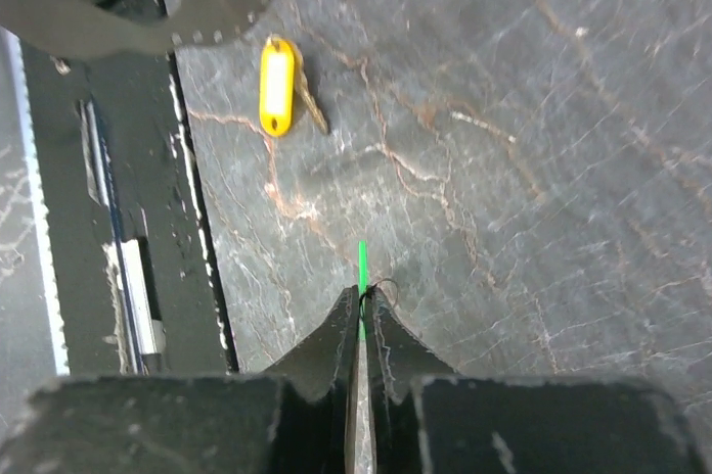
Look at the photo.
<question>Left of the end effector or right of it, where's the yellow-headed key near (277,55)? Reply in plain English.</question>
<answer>For alignment with the yellow-headed key near (277,55), the direction of travel is left.</answer>
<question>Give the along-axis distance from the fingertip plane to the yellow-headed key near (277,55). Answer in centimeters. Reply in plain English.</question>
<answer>Along the gripper's pointing direction, the yellow-headed key near (277,55) lies ahead of the fingertips by 13.6 centimeters.</answer>
